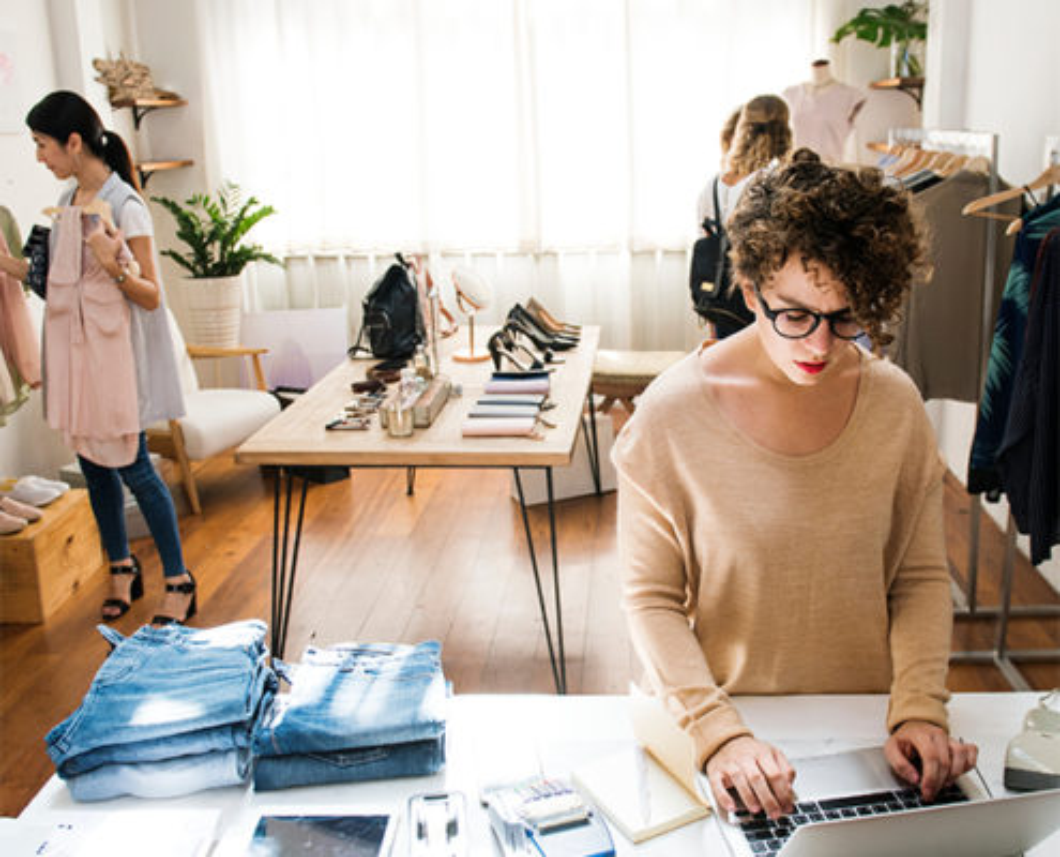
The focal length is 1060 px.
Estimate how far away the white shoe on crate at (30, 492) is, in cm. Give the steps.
Edges: (0, 485), (58, 498)
Real span across the line of sight ~ 20.5 cm
Span in pixels = sqrt((58 - 0)**2 + (498 - 485)**2) = 59 px
Depth = focal length * real span / span in pixels = 1060 * 20.5 / 59 = 368.3 cm
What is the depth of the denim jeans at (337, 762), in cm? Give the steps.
Edges: (253, 777), (445, 755)
Real span across the line of sight ~ 22.6 cm
Span in pixels = sqrt((445 - 253)**2 + (777 - 755)**2) = 193 px
Depth = focal length * real span / span in pixels = 1060 * 22.6 / 193 = 124.1 cm
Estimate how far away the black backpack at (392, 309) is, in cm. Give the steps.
Edges: (403, 256), (379, 361)
Real span across the line of sight ~ 37.0 cm
Span in pixels = sqrt((403 - 379)**2 + (361 - 256)**2) = 108 px
Depth = focal length * real span / span in pixels = 1060 * 37.0 / 108 = 363.1 cm
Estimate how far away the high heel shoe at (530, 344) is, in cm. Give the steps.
Edges: (497, 332), (554, 363)
Real span across the line of sight ~ 22.3 cm
Span in pixels = sqrt((554 - 497)**2 + (363 - 332)**2) = 65 px
Depth = focal length * real span / span in pixels = 1060 * 22.3 / 65 = 363.7 cm
